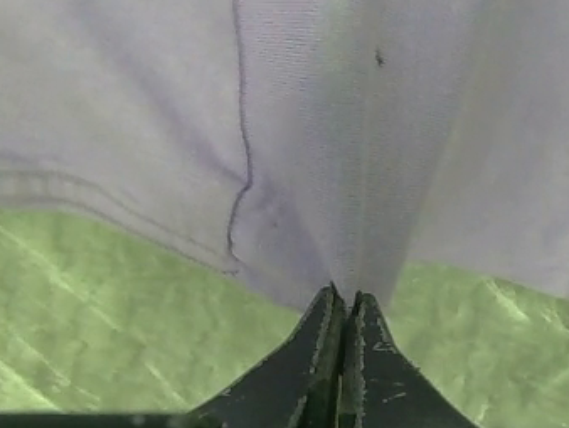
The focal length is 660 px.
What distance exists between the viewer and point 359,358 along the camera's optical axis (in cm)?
10.1

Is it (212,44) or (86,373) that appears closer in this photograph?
(212,44)

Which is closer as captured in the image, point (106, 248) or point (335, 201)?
point (335, 201)

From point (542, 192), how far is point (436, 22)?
2.46 inches

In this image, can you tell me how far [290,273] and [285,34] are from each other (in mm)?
67

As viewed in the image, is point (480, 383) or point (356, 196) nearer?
point (356, 196)

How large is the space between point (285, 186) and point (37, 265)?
8.4 centimetres

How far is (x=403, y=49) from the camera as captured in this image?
0.172 m

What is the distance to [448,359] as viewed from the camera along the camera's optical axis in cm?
21.9

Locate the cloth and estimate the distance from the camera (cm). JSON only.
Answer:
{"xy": [381, 41], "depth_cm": 17.1}

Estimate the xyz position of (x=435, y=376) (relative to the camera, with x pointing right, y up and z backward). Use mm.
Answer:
(52, -56, -221)

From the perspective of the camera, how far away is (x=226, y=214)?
0.644 feet

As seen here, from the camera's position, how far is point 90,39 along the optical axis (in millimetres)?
183

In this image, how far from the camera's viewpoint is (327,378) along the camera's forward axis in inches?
3.77

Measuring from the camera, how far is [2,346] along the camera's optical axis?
22.4cm

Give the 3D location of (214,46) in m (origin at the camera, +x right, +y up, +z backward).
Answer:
(-0.018, 0.045, -0.183)

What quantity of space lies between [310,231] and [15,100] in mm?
86

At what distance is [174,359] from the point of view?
0.732 ft
